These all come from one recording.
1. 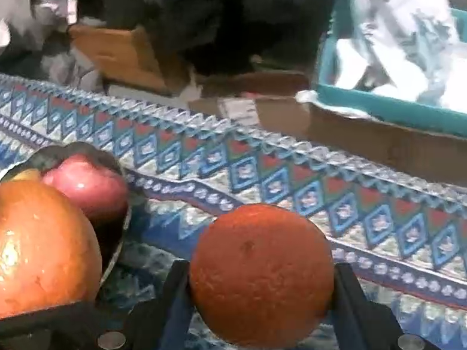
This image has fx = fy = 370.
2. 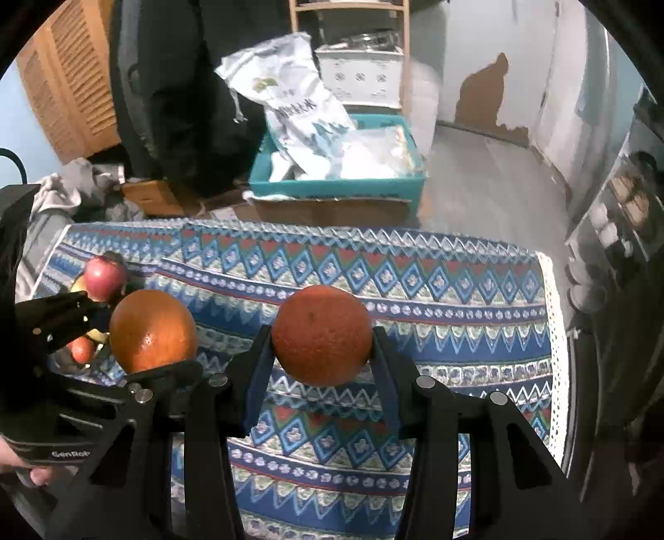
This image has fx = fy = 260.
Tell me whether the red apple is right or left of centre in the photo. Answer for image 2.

left

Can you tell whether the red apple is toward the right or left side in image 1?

left

